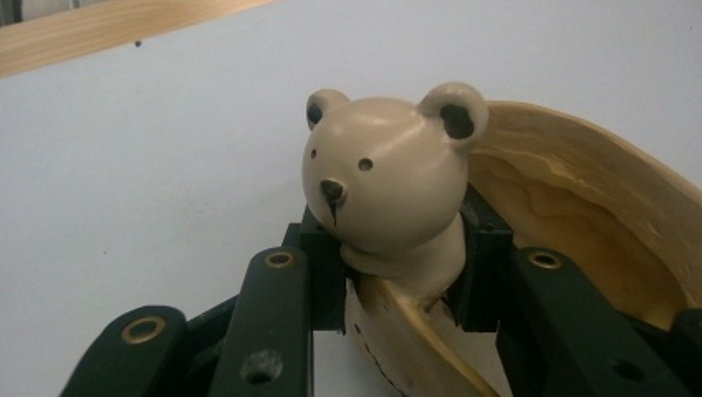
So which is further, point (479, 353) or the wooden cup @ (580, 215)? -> Farther: point (479, 353)
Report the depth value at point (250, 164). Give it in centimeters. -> About 17.9 cm from the camera.
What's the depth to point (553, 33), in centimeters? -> Its depth is about 23.1 cm.
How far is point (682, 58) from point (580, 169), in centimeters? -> Best guess: 21.8 cm.
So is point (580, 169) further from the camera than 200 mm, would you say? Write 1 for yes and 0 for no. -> 0
